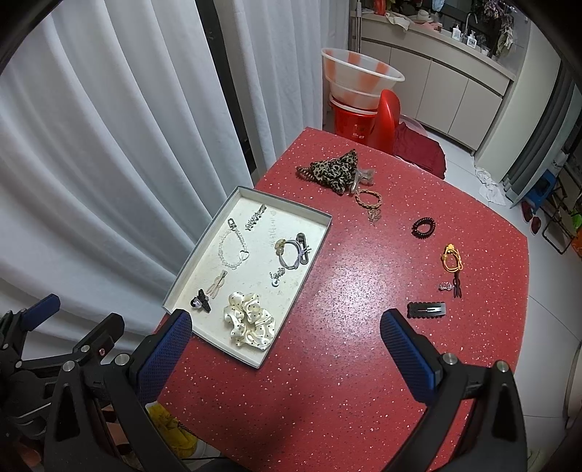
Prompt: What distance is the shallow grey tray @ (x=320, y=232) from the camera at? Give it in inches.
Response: Close to 16.7 inches.

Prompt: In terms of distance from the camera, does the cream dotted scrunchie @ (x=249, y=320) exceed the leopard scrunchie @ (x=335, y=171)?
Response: Nope.

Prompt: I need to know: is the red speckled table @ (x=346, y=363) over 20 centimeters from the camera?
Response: Yep.

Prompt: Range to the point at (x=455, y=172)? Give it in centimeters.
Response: Somewhere near 118.1 centimeters.

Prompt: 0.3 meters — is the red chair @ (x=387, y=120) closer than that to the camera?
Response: Nope.

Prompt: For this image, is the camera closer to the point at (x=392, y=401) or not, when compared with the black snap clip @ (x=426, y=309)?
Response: Yep.

